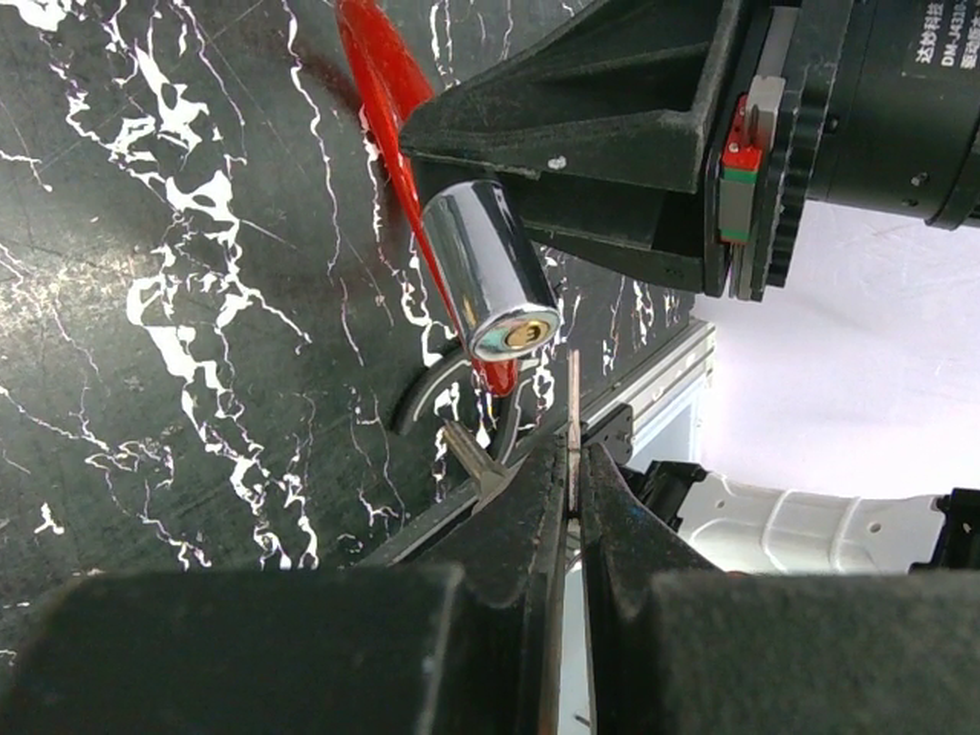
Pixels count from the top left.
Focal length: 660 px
the shiny lock barrel located at (501,294) est. width = 2 centimeters
est. length of the shiny lock barrel located at (501,294) = 5 centimeters
depth at the shiny lock barrel located at (501,294) = 15 centimeters
